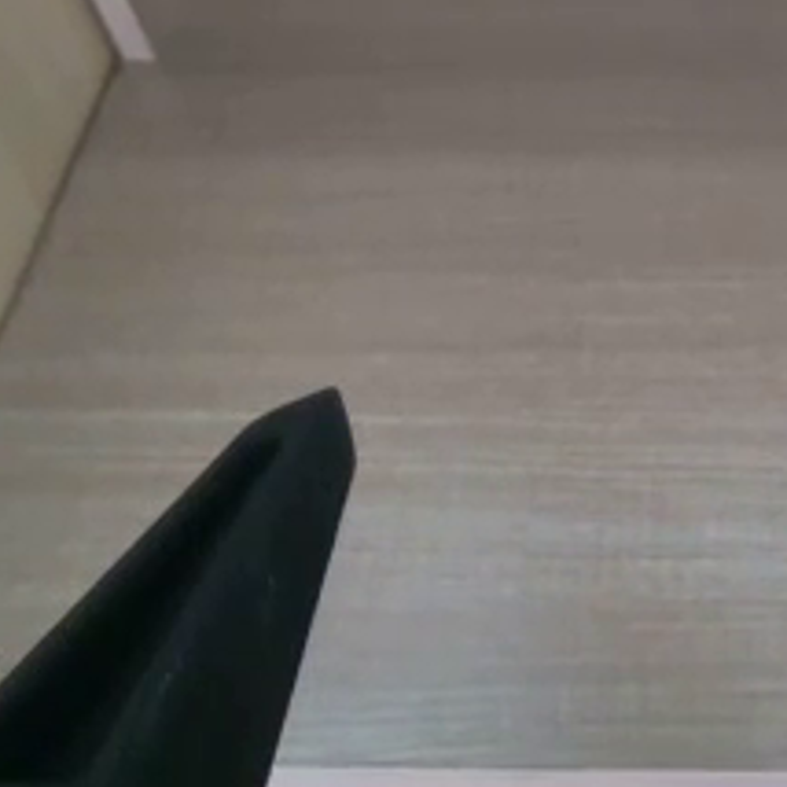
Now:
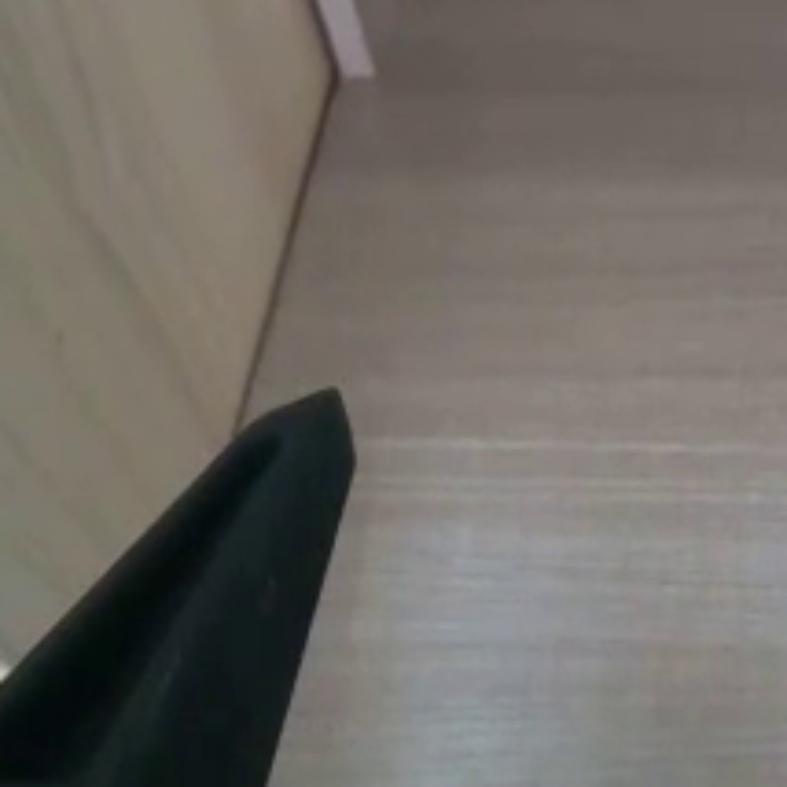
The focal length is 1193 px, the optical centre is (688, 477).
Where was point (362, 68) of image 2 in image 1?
[140, 52]
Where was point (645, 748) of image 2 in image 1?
[317, 707]
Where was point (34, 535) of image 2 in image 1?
out of view
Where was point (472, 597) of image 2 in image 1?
hidden
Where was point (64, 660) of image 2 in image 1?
on the gripper
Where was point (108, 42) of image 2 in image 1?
out of view
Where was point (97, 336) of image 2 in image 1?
out of view
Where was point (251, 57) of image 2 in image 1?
out of view
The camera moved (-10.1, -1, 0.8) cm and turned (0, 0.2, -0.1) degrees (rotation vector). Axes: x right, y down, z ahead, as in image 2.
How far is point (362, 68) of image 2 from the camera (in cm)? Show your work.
In image 1: (140, 52)
Lens distortion: small
With the camera's turn undone = (140, 52) rotated by (0, -0.2, 0.1) degrees = (136, 50)
Disparity in x = 136 − 362 = -226 px
Pixels from centre = 136 − 688 = -552 px
Depth = (focal length × move right − pixels from centre × move ahead) ÷ disparity = (1193 × (-10.1) − (-552) × 0.8) ÷ (-226) = (-12049.3 − (-441.6)) ÷ (-226) = -11607.7 ÷ (-226) = 51.4 cm
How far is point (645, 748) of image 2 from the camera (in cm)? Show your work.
In image 1: (317, 707)
Lens distortion: small
With the camera's turn undone = (317, 707) rotated by (0, -0.2, 0.1) degrees = (312, 707)
Disparity in x = 312 − 645 = -333 px
Pixels from centre = 312 − 688 = -376 px
Depth = (focal length × move right − pixels from centre × move ahead) ÷ disparity = (1193 × (-10.1) − (-376) × 0.8) ÷ (-333) = (-12049.3 − (-300.8)) ÷ (-333) = -11748.5 ÷ (-333) = 35.3 cm
